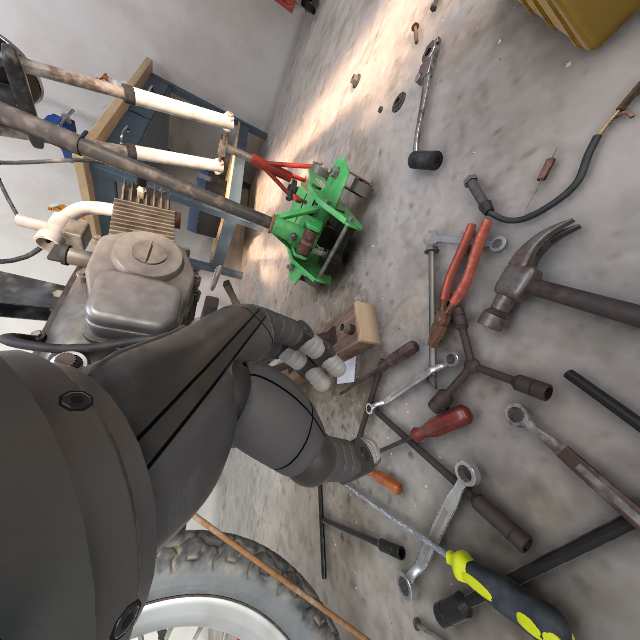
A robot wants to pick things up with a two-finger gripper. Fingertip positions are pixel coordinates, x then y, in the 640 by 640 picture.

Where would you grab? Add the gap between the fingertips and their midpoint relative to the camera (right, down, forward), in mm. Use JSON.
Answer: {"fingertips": [[354, 520], [356, 542]], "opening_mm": 31, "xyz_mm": [62, 369, 457]}

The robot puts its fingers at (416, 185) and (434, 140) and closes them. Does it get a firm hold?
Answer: Yes

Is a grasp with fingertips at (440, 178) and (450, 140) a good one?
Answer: No

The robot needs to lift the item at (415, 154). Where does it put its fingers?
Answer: [[420, 177], [434, 149]]

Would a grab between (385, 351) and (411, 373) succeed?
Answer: Yes

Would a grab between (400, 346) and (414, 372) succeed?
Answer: No

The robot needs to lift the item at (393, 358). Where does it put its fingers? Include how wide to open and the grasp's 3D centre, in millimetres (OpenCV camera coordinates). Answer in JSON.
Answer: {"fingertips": [[374, 367], [382, 388]], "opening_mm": 44, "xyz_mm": [106, 105, 476]}

